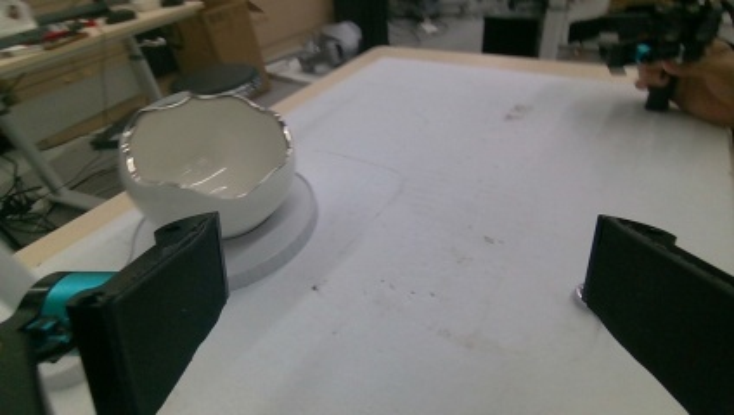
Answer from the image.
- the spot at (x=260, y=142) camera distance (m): 0.344
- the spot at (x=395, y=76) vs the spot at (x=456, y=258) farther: spot at (x=395, y=76)
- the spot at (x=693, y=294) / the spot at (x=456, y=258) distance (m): 0.238
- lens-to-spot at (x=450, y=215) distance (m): 0.345
